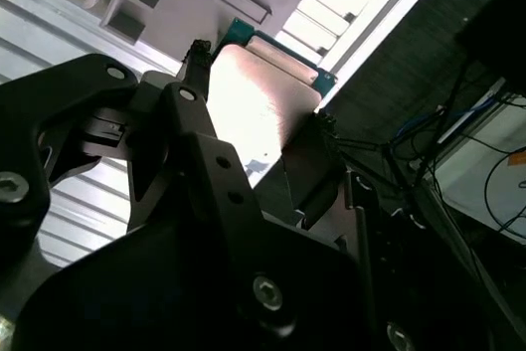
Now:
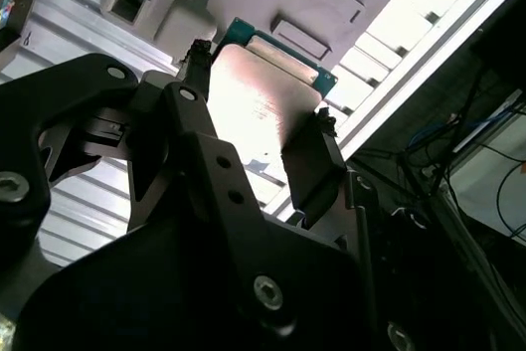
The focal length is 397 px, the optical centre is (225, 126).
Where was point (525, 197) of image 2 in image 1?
[513, 190]
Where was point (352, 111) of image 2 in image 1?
hidden
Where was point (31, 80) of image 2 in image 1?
on the gripper
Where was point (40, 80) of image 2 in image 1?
on the gripper
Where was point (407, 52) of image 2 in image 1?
[354, 17]
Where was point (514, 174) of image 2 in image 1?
[501, 166]
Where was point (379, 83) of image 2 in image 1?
[327, 51]
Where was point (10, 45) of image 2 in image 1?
out of view
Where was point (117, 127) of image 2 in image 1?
on the gripper
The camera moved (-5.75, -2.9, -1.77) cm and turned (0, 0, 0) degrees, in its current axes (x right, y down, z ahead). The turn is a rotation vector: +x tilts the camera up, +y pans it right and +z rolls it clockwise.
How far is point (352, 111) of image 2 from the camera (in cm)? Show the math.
Match in image 1: hidden, so can't triangulate
Depth by eye ≈ 42.2 cm
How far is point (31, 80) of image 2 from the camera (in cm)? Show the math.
Match in image 1: it moves with the camera, so can't triangulate
Depth by eye ≈ 8.8 cm
